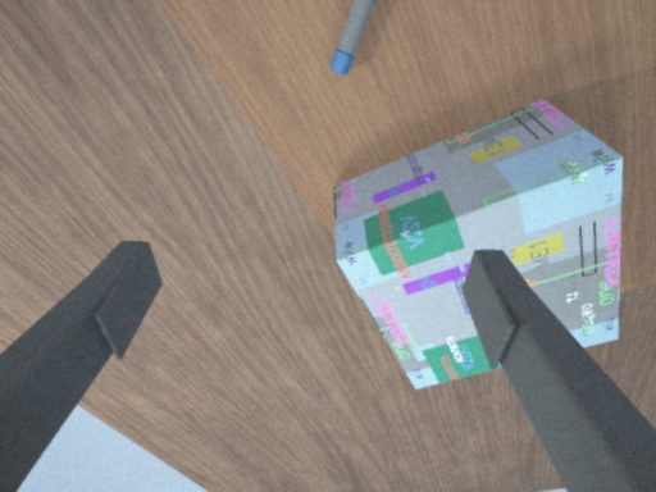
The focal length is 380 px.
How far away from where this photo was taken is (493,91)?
0.238 meters

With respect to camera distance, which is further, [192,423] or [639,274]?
[192,423]

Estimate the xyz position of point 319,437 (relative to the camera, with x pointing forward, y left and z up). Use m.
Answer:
(0.542, 0.012, -0.275)

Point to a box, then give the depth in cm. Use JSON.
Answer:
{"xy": [484, 201], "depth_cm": 19.7}

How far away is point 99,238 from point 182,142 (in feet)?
0.396

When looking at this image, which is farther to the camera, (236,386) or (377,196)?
(236,386)

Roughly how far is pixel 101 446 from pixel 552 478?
230.5cm

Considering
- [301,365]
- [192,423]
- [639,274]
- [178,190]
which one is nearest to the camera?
[178,190]

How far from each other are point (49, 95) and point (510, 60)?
0.285 meters

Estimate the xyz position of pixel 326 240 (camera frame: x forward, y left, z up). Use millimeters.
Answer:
(313, 2, 5)

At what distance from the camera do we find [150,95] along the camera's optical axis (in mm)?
238

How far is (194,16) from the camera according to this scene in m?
0.210

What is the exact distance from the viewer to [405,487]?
671 mm

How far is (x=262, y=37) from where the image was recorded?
0.714 ft

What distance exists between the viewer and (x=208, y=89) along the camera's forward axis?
0.773 feet

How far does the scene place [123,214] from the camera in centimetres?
29.4

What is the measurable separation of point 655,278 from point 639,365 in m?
0.153

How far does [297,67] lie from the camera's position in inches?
8.97
